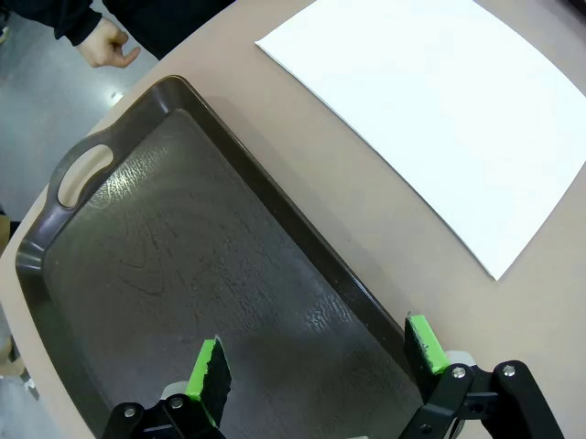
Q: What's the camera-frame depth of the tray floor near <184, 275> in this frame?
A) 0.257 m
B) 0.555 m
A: A
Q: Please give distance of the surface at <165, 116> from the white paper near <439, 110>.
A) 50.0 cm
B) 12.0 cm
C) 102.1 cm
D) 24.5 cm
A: D
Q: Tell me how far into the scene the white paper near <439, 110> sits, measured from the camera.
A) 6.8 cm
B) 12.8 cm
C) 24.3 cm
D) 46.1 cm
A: C
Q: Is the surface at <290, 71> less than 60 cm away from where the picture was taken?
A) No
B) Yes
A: B
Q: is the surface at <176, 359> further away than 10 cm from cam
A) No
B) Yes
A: B
